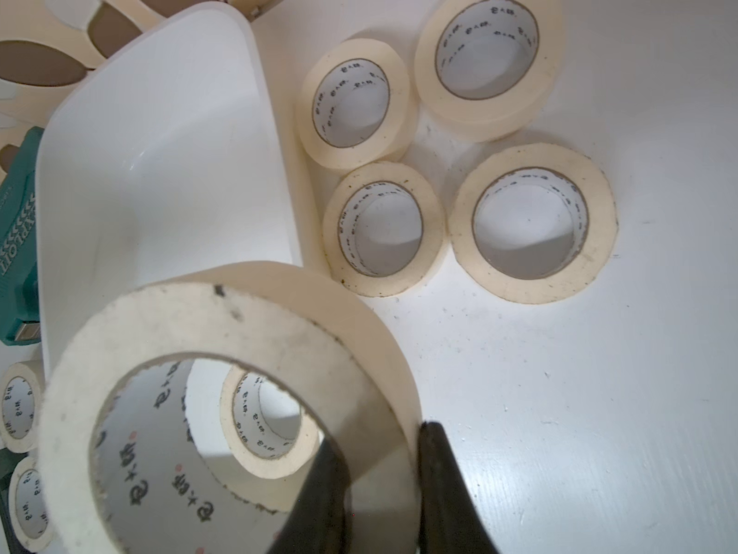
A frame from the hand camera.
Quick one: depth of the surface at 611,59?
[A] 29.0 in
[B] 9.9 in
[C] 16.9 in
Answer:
[B]
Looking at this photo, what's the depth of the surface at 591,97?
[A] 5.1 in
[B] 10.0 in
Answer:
[B]
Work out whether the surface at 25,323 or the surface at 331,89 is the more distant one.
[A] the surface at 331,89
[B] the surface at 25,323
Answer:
[B]
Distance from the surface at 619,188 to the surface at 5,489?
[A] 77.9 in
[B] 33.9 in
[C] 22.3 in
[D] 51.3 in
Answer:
[B]
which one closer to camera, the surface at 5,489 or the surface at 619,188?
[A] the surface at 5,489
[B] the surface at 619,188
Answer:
[B]
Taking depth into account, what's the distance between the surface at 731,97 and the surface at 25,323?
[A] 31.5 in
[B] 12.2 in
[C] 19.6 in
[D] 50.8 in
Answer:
[A]
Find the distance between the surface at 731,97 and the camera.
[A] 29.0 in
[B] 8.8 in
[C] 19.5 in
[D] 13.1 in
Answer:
[B]
